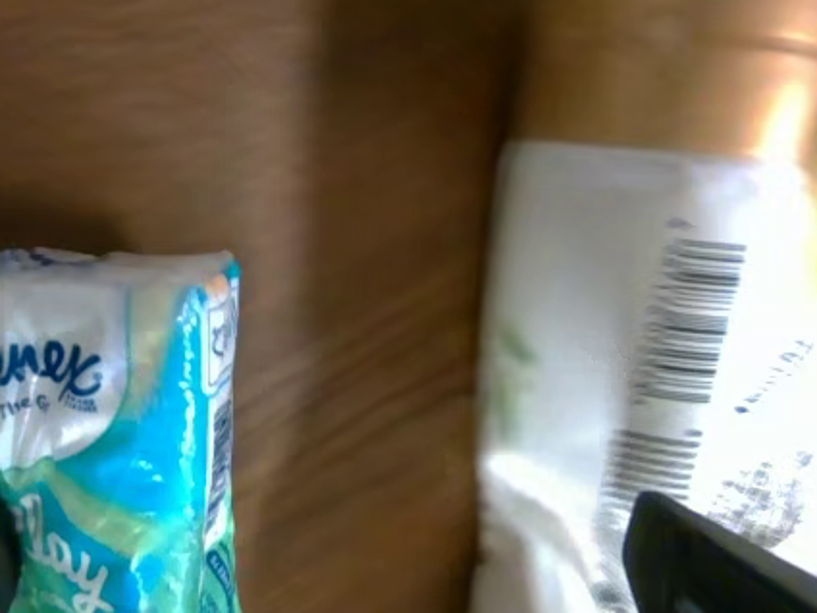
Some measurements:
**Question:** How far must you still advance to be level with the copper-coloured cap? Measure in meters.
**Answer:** 0.039 meters

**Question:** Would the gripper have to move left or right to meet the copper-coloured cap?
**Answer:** right

